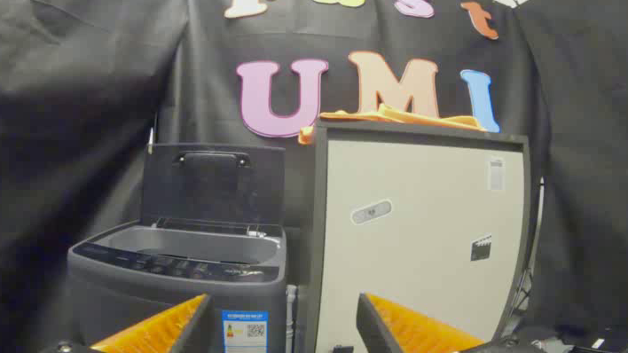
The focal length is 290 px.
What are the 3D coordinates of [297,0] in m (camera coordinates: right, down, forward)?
(-0.047, -0.759, 0.903)

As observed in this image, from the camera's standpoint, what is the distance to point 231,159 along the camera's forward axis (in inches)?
24.18

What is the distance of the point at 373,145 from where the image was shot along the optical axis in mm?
371

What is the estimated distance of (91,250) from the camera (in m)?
0.35

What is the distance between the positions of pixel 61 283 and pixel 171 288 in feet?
1.37

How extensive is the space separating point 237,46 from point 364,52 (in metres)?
0.42

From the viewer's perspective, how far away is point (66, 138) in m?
0.47

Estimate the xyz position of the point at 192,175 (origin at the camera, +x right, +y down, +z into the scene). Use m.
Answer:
(-0.274, -0.004, 0.615)

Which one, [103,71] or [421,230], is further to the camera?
[103,71]

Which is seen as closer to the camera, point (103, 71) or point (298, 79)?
point (103, 71)

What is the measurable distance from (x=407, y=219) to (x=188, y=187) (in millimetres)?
475

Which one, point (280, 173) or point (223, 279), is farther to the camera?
point (280, 173)

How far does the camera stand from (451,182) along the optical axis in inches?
15.21

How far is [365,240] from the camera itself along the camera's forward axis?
370 mm

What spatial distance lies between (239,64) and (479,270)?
0.91m

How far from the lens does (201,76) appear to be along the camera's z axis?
0.84 m

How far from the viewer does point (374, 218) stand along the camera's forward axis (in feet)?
1.22
